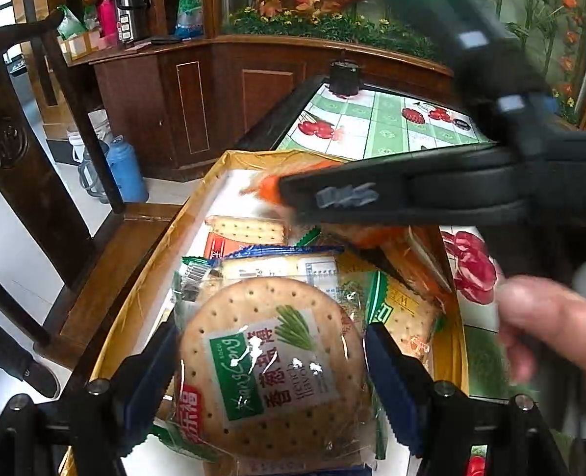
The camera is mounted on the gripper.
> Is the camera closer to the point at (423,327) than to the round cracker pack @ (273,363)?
No
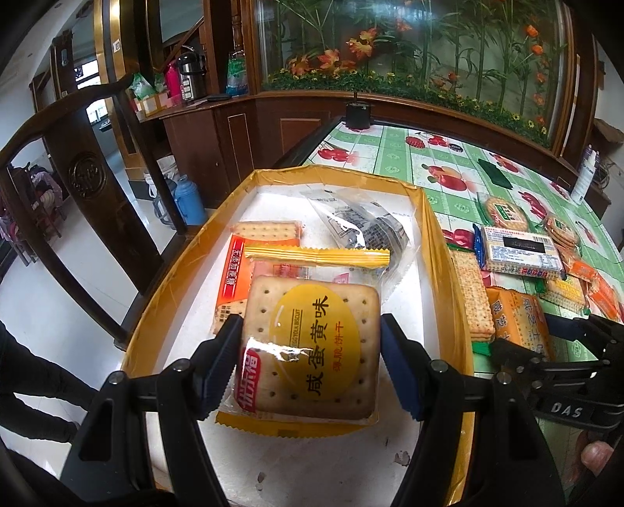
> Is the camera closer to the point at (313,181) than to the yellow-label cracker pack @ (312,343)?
No
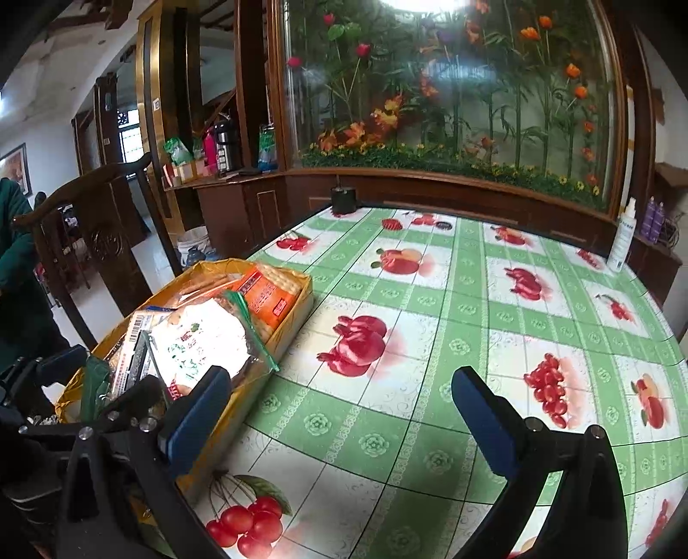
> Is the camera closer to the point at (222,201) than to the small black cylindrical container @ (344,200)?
No
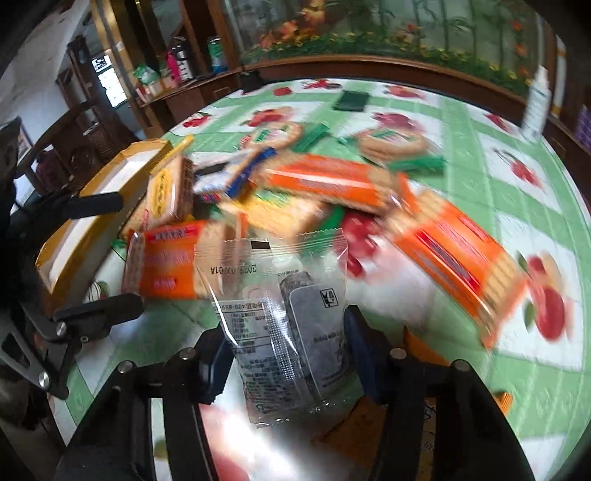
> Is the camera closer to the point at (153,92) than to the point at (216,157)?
No
